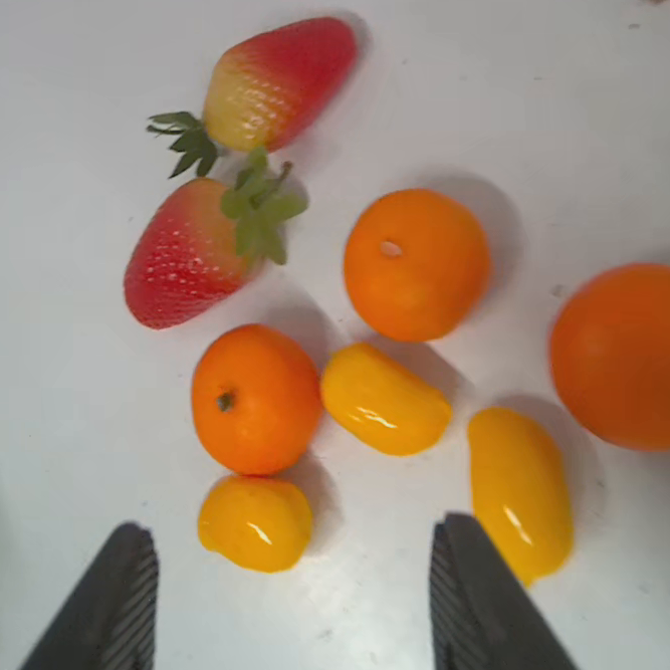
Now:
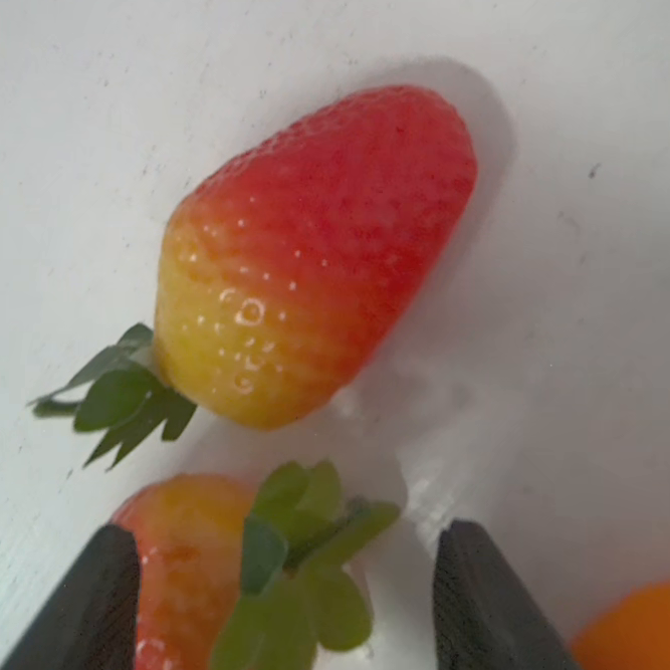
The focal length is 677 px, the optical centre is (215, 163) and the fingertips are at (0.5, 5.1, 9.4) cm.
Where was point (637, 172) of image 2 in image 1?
[415, 58]
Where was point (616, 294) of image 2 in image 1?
[398, 104]
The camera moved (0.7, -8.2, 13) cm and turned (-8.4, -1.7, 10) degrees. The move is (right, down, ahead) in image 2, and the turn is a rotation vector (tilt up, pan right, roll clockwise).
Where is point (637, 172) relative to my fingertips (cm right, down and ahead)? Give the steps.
Match in image 1: (415, 58)
Lens distortion: small, but non-square pixels can throw off triangulation
Estimated depth ≈ 9.9 cm
Right of the camera = (x - centre x) × depth / focal length = (637 - 215) × 9.9 / 677 = 6.2 cm
Down from the camera = (y - centre y) × depth / focal length = (172 - 163) × 9.9 / 677 = 0.1 cm
From the fingertips = (right, down, depth) - fingertips = (6.2, 0.1, 9.9) - (0.5, 5.1, 9.4) = (5.7, -5.0, 0.5) cm
Between the fingers? no
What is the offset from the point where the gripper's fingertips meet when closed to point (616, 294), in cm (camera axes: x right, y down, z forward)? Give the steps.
Match in image 1: (398, 104)
Lens distortion: small
With the camera's turn undone = (398, 104) rotated by (8.4, 1.7, -10) degrees = (403, -33)
Parallax in y = -33 - 294 = -327 px
Pixels from centre = -33 - 163 = -196 px
Depth = (focal length × move down - pixels from centre × move ahead) / parallax = (677 × (-8.2) - (-196) × 13) / (-327) = (-5551.4 - (-2548)) / (-327) = -3003.4 / (-327) = 9.2 cm
Right of the camera = (x - centre x) × depth / focal length = (616 - 215) × 9.2 / 677 = 5.4 cm
Down from the camera = (y - centre y) × depth / focal length = (294 - 163) × 9.2 / 677 = 1.8 cm
From the fingertips = (right, down, depth) - fingertips = (5.4, 1.8, 9.2) - (0.5, 5.1, 9.4) = (4.9, -3.3, -0.2) cm
Between the fingers? no
